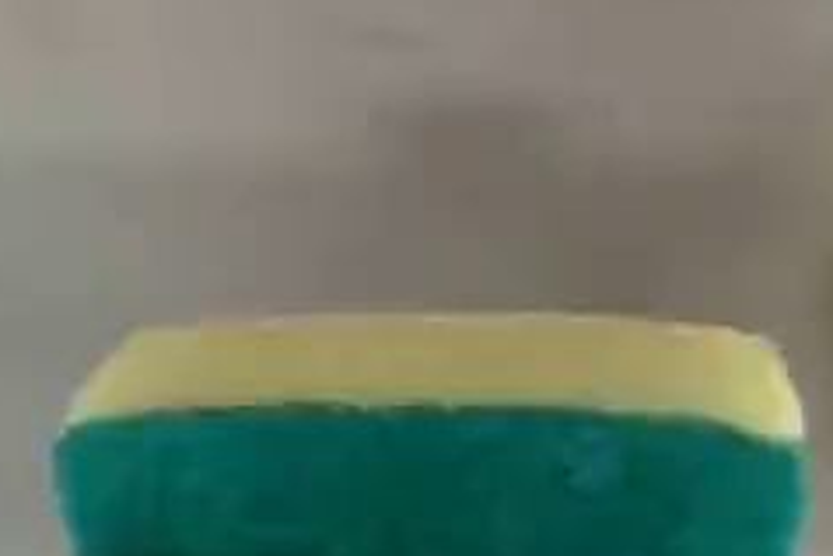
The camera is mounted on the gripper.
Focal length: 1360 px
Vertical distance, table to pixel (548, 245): 0.00 m
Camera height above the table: 0.21 m
